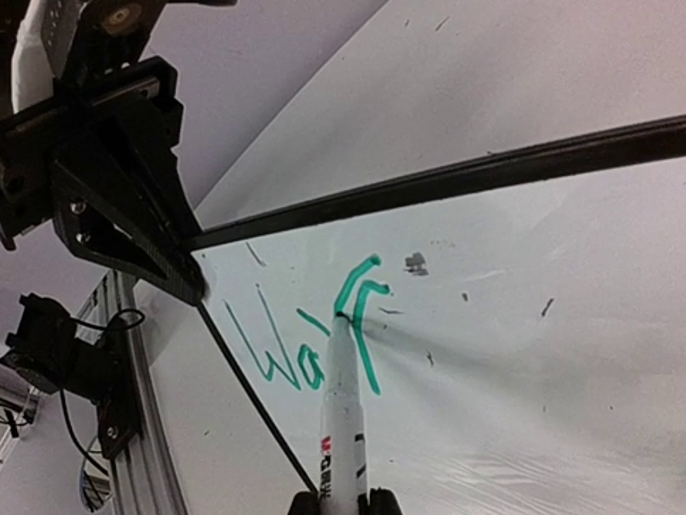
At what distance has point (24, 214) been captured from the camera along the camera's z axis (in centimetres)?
18.1

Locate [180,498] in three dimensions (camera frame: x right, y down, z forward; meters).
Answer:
(-0.148, 0.219, 0.391)

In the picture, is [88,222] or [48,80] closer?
[48,80]

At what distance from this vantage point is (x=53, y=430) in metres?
0.617

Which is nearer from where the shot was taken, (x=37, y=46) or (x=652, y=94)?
(x=37, y=46)

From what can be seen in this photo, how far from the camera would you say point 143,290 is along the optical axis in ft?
2.083

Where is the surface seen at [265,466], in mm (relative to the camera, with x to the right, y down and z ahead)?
(-60, 160, 349)

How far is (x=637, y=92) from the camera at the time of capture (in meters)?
0.303

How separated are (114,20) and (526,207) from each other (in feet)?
0.431

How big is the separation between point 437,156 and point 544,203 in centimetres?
33.0

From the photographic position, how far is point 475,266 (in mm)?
101

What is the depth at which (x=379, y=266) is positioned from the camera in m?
0.118

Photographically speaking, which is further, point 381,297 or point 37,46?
point 37,46

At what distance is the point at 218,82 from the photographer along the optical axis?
0.608 m

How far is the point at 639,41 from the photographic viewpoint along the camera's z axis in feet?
1.053

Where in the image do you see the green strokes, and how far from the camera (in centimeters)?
[357, 311], 13.2 centimeters

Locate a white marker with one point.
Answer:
(342, 432)

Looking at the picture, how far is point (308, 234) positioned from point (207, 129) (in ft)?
1.837

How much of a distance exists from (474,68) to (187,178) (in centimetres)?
41.5
